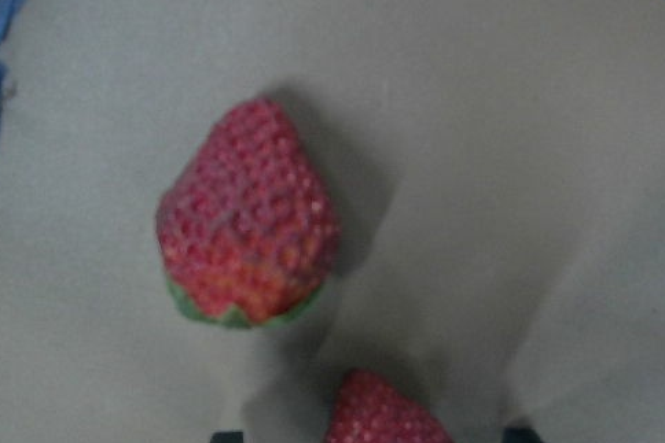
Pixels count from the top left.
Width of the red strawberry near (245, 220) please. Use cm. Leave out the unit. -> 2.9
